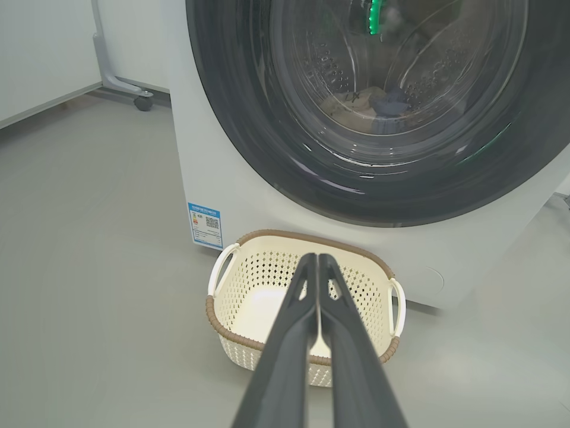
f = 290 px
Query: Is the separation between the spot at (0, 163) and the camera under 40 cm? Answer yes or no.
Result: no
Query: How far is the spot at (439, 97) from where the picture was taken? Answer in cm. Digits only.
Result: 39.1
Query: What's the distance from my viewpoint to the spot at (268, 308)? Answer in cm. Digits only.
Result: 57.5
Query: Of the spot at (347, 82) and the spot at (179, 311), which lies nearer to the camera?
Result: spot at (347, 82)
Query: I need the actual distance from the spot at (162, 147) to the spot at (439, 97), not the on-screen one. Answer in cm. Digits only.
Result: 88.1
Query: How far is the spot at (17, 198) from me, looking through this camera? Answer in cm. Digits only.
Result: 73.9
